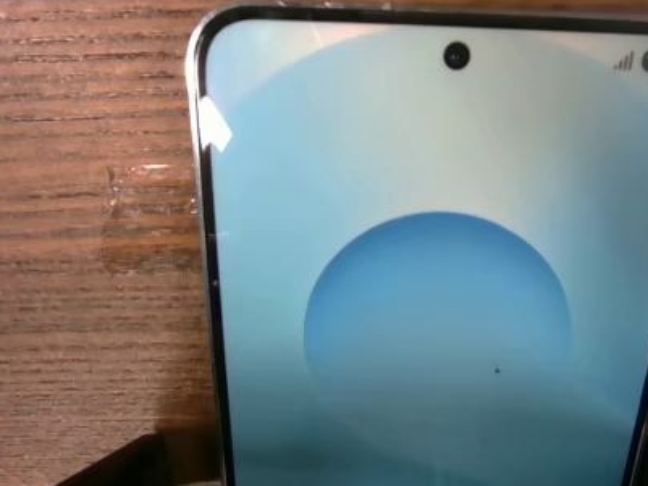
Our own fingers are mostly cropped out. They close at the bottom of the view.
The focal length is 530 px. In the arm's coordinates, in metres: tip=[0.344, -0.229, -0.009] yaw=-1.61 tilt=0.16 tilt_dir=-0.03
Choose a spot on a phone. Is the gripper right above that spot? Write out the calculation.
Phone: pixel (453, 155)
Spot straight below the gripper: (393, 462)
Gap right in the picture ≈ 0.008 m
Gap up in the picture ≈ 0.055 m
Picture right, in the arm's axes = (cos(yaw), sin(yaw)) = (cos(-1.61), sin(-1.61)) = (-0.039, -0.999)
Picture up, in the arm's axes = (-sin(yaw), cos(yaw)) = (0.999, -0.039)
Move = gap right × picture right + gap up × picture up = 0.008 × (-0.039, -0.999) + 0.055 × (0.999, -0.039) = (0.055, -0.010) m
New position = tip + move = (0.344, -0.229) + (0.055, -0.010) = (0.399, -0.239) m
Distance to move = √(0.055² + (-0.010)²) = 0.056 m
Lined up (within 0.02 m)? 0.056 ≥ 0.02, so no
